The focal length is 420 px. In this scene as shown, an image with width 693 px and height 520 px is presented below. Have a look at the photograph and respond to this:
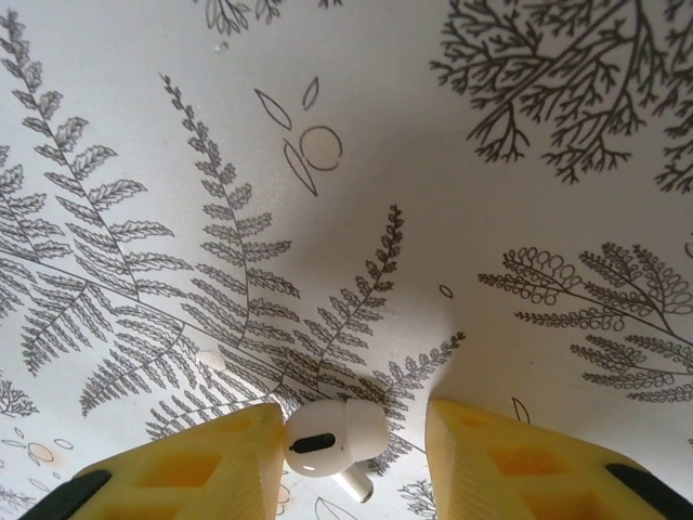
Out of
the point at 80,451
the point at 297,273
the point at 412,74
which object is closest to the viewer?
the point at 412,74

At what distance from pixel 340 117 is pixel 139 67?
0.114 ft

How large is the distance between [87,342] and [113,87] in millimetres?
66

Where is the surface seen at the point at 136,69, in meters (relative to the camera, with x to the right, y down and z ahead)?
(-0.035, -0.032, 0.070)

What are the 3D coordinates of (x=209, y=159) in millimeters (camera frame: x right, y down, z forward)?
(-25, -18, 75)

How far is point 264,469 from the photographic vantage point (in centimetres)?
7.7

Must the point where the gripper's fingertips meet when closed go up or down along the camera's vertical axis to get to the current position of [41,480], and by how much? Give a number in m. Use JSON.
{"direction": "down", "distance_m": 0.042}

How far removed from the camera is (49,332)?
0.11 m

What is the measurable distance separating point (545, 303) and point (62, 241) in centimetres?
9.9

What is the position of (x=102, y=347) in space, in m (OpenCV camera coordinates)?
(-0.062, 0.022, 0.105)

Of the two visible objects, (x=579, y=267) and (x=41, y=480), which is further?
(x=41, y=480)

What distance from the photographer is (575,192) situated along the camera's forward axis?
64mm

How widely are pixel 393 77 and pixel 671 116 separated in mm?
39

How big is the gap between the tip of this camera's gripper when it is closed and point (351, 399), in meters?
0.005

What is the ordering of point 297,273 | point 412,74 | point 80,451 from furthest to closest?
point 80,451 > point 297,273 > point 412,74

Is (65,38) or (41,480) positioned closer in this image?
(65,38)

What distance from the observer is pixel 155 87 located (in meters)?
0.07

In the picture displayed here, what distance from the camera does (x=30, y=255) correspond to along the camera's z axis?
9.5cm

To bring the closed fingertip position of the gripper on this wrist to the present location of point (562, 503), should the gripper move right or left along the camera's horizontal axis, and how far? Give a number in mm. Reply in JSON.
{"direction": "right", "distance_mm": 29}

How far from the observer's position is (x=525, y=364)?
81 millimetres

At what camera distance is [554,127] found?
0.06 metres

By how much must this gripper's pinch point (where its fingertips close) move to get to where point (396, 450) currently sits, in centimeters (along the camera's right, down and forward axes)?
(1.0, 1.0, 0.7)

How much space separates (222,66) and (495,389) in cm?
7.8

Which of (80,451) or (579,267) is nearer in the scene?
(579,267)

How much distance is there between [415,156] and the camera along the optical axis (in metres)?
0.07

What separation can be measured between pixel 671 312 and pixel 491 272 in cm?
3.0

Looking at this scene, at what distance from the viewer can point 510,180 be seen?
0.07 m
